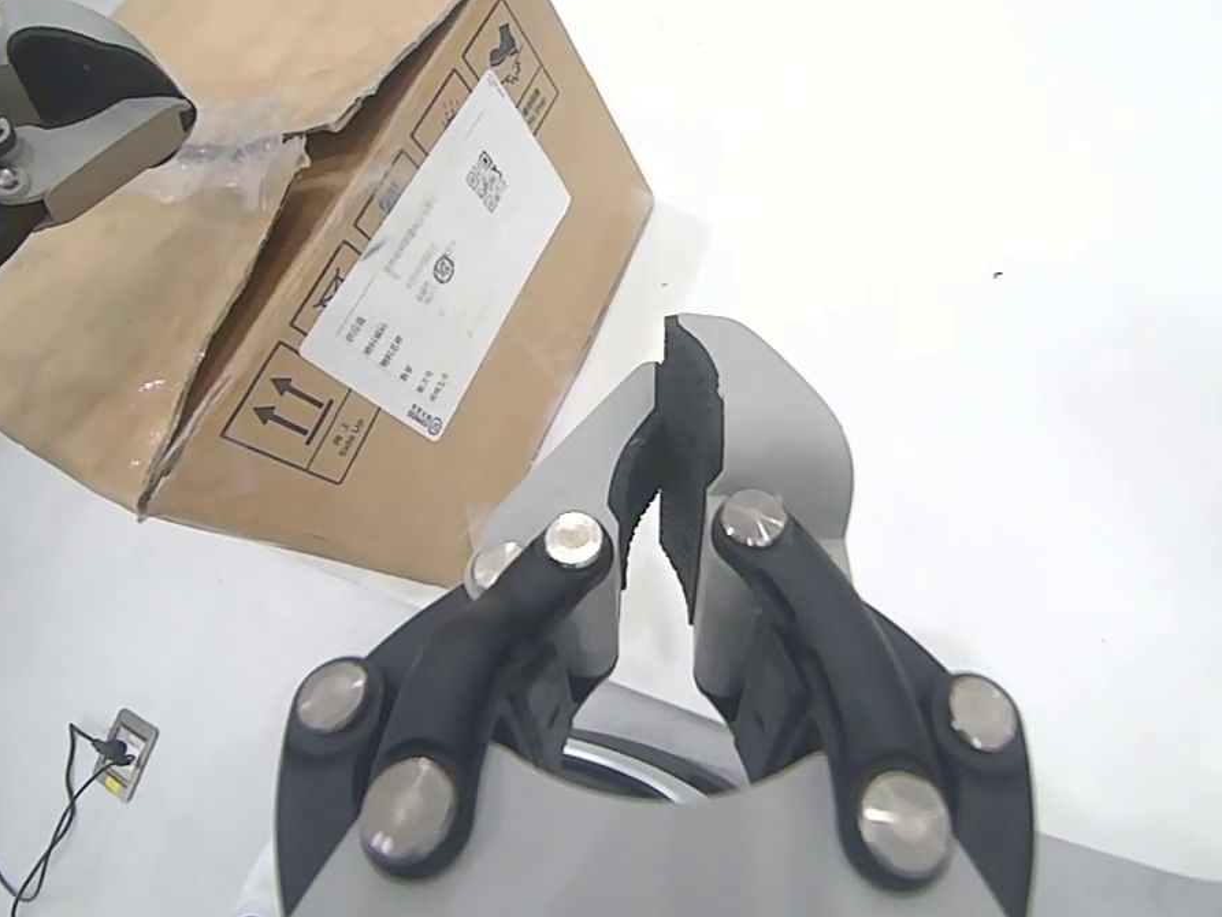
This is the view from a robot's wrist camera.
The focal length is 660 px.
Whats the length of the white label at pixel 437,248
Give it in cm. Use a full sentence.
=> End to end, the white label at pixel 437,248 spans about 12.5 centimetres.
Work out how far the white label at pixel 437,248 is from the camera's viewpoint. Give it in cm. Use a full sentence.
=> The white label at pixel 437,248 has a depth from the camera of 24.7 centimetres.
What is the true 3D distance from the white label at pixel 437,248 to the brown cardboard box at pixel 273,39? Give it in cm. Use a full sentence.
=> Measured in 3D, the distance from the white label at pixel 437,248 to the brown cardboard box at pixel 273,39 is 12.5 centimetres.
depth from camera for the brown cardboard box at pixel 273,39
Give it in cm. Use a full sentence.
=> The brown cardboard box at pixel 273,39 has a depth from the camera of 27.1 centimetres.
